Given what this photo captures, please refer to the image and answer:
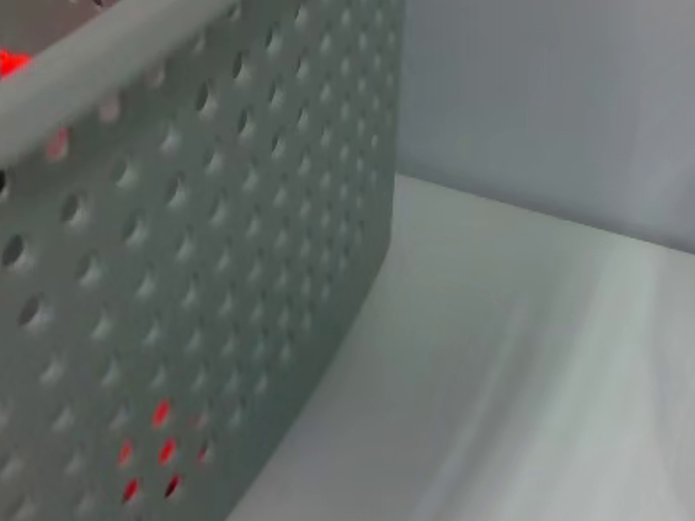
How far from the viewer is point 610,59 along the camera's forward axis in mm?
273

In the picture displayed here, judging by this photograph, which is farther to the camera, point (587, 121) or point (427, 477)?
point (587, 121)

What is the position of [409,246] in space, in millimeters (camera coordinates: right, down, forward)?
(17, -4, 302)

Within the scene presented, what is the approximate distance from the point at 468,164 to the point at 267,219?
0.428ft

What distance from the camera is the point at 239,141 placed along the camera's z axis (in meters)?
0.176

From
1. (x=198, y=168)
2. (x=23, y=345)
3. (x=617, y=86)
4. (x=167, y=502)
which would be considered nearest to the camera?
(x=23, y=345)

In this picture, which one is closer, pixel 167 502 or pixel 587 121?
pixel 167 502

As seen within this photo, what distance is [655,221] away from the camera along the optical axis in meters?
0.297

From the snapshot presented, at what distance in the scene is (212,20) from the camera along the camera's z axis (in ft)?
0.472

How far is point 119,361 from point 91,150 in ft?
0.128

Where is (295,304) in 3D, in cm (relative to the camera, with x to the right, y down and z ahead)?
(-1.1, 0.9, 22.3)

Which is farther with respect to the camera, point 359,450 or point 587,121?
point 587,121

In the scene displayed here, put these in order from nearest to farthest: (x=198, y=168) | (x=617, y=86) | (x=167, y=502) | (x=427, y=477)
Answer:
(x=198, y=168)
(x=167, y=502)
(x=427, y=477)
(x=617, y=86)

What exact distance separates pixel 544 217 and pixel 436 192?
1.31 inches

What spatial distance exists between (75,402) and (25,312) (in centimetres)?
2.3

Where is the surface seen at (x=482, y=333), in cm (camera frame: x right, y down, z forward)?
(3.5, 1.9, 27.4)

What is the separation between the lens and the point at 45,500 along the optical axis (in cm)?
16.3

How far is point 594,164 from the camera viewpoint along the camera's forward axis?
0.294m

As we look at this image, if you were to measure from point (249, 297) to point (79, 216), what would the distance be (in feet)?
0.197

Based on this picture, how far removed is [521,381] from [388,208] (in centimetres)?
5.5

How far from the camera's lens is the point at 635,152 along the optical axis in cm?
28.6

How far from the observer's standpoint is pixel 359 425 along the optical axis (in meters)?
0.252

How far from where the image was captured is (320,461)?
244 mm
